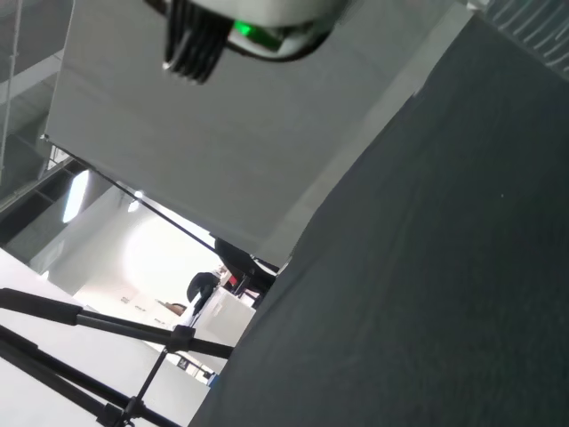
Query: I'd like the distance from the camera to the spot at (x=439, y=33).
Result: 1.05 m
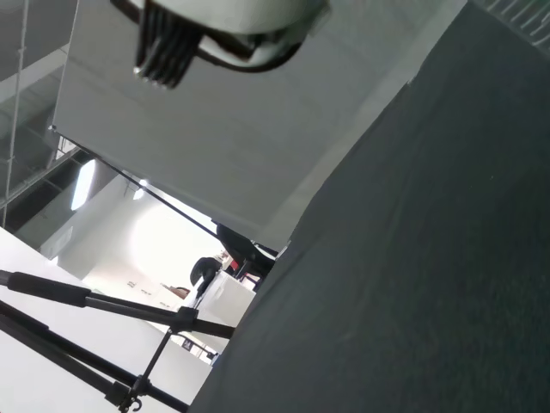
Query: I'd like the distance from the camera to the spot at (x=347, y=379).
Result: 0.24 m
